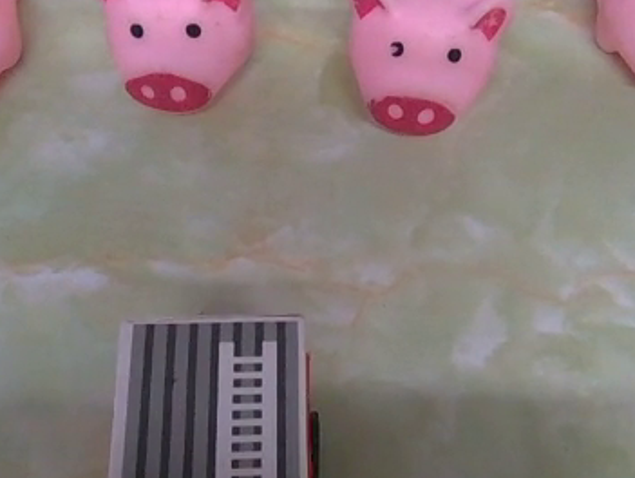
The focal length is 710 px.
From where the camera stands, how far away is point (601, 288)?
14.1cm

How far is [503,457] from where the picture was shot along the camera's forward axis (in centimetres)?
12.7

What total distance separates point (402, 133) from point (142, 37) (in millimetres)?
58

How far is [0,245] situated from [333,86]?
79mm

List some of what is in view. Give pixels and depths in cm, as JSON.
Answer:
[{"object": "grey-striped block", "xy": [214, 430], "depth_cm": 9.4}]

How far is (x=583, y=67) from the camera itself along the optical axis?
0.165 metres

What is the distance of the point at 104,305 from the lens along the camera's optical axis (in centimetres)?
14.1

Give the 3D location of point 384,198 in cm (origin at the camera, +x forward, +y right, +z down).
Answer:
(15.1, 1.4, -0.8)

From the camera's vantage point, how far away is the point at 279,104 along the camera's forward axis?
0.531 ft

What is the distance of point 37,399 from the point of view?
0.133 meters

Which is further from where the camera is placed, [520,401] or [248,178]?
[248,178]

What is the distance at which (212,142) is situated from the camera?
0.517ft

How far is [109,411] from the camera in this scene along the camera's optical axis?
0.132 metres

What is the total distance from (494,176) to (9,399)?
0.351 feet

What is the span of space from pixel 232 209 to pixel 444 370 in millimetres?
55

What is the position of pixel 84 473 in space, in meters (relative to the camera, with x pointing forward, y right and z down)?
(0.127, -0.042, 0.042)

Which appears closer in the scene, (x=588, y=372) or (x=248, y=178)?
(x=588, y=372)

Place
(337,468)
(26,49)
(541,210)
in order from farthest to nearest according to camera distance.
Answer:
(26,49) > (541,210) > (337,468)
